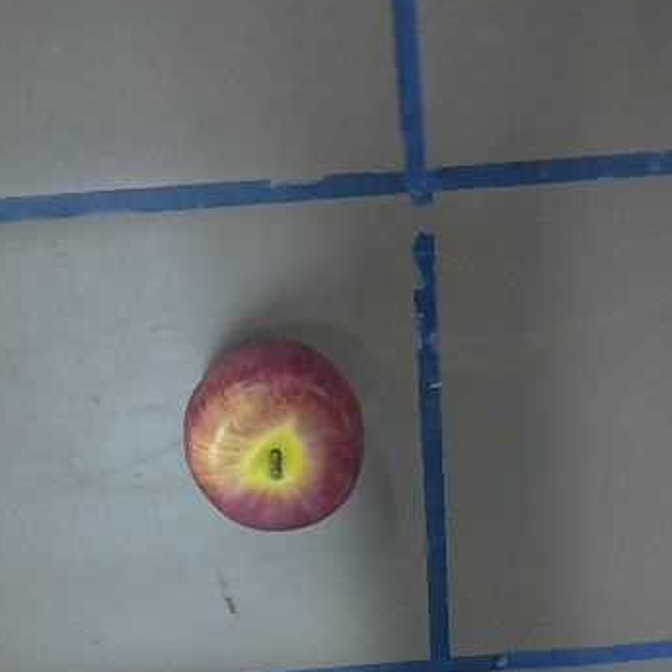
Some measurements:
The estimated width of the apple is 2.8 inches.
The image puts the apple at a depth of 13.8 inches.
